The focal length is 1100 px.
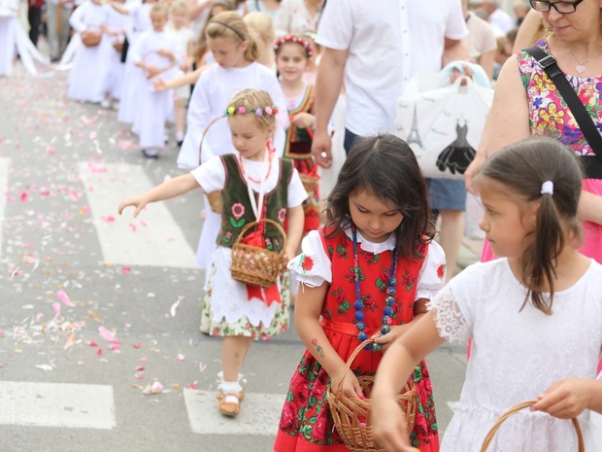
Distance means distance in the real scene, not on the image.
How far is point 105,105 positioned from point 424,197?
14.0 metres

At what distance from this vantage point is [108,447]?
15.8 ft

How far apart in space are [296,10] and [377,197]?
7.81 m

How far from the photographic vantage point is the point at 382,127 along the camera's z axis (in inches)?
247

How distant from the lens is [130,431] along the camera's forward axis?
16.5 feet

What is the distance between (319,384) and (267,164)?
2.10 metres

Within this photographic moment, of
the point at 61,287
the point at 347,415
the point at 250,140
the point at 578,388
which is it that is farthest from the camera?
the point at 61,287

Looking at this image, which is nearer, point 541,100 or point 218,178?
point 541,100

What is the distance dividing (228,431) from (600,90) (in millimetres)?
2423

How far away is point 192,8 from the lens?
15.1m

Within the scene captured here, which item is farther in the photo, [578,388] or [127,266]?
[127,266]

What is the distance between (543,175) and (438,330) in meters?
0.50

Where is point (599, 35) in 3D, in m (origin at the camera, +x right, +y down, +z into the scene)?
(1.02, -0.65, 3.78)

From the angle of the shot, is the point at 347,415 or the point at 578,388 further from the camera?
the point at 347,415

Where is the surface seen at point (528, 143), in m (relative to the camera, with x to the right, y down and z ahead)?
(0.58, -0.21, 2.82)

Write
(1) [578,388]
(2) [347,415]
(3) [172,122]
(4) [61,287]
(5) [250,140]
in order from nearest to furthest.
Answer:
(1) [578,388] → (2) [347,415] → (5) [250,140] → (4) [61,287] → (3) [172,122]

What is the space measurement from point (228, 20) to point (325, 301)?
380 centimetres

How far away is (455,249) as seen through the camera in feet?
23.5

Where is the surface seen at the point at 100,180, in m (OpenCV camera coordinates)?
(-2.03, -0.46, 11.14)

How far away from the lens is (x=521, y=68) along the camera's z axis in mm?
3830

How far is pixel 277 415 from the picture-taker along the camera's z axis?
17.8ft

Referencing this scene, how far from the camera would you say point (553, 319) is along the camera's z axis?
9.29 ft

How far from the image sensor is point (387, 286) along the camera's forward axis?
3719mm
